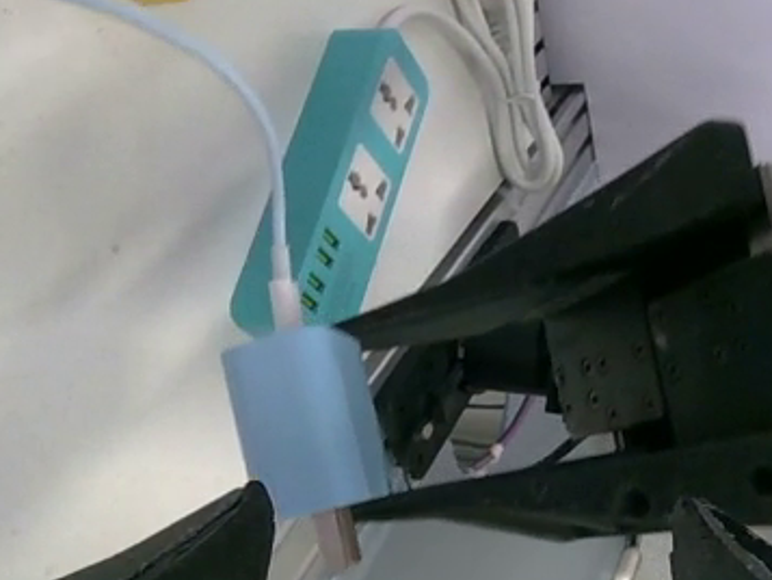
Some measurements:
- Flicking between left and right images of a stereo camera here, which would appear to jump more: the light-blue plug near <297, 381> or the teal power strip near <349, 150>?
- The light-blue plug
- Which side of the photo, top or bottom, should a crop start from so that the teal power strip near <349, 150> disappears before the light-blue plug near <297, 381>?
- Top
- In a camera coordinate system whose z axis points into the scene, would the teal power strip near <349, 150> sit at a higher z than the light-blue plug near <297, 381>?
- Yes
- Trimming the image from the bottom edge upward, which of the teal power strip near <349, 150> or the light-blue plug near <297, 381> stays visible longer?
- The teal power strip
